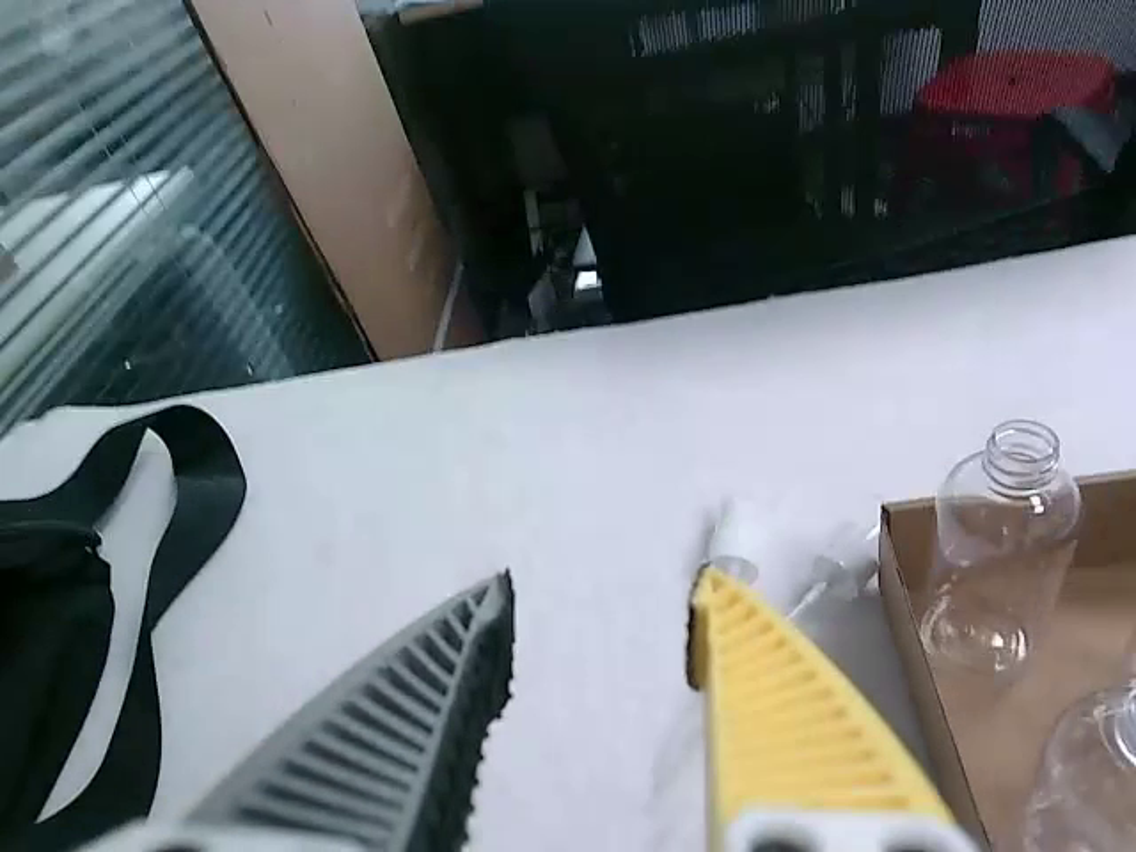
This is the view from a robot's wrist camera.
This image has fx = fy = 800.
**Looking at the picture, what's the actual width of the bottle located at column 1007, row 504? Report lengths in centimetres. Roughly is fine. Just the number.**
4

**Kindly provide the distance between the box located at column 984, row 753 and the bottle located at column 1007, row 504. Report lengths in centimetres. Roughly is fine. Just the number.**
9

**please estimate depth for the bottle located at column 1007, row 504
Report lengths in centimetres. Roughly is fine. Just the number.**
24

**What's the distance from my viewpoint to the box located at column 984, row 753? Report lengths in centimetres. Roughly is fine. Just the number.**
26

